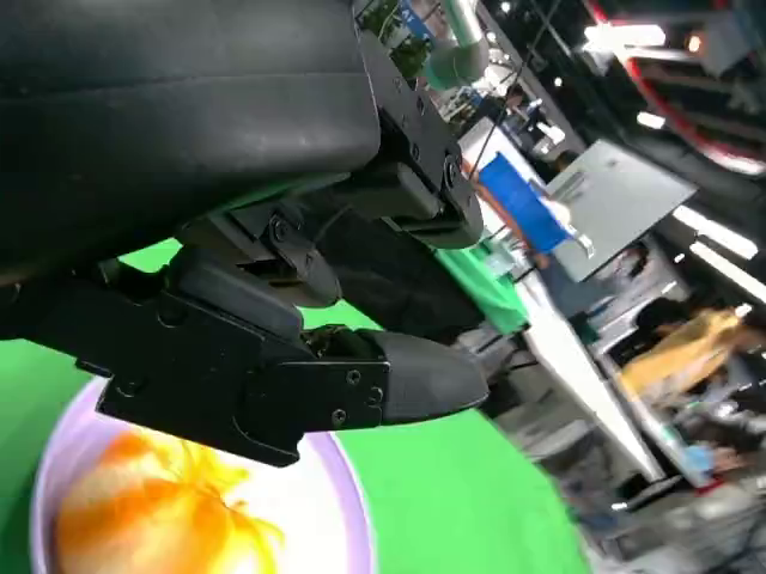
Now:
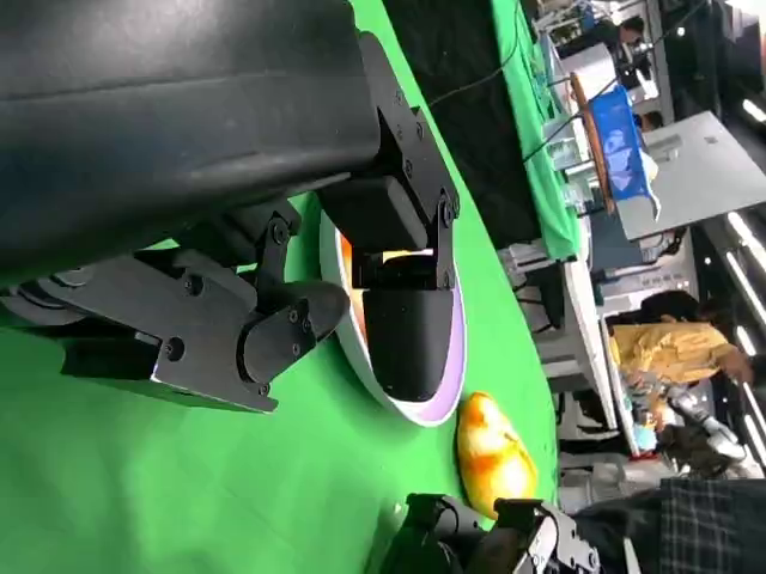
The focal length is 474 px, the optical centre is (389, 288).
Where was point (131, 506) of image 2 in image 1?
out of view
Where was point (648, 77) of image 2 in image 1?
[549, 125]
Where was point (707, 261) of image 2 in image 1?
[678, 259]
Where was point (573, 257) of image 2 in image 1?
[527, 324]
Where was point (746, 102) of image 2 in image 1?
[640, 115]
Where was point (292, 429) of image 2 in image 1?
out of view
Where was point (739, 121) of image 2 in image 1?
[642, 133]
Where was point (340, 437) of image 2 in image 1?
out of view
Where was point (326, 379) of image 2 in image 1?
out of view
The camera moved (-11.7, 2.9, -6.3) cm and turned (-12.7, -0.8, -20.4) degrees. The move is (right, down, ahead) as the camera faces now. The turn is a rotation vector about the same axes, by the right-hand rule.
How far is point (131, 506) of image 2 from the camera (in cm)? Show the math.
Match in image 1: out of view, so can't triangulate
Depth by eye ≈ 14.5 cm
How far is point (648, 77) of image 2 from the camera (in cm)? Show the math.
Match in image 1: (549, 125)
Lens distortion: small
With the camera's turn undone = (549, 125) rotated by (12.7, 0.8, 20.4) degrees = (643, 74)
Shift in x = 643 - 648 = -5 px, too small to triangulate
Depth by eye ≈ 514.9 cm
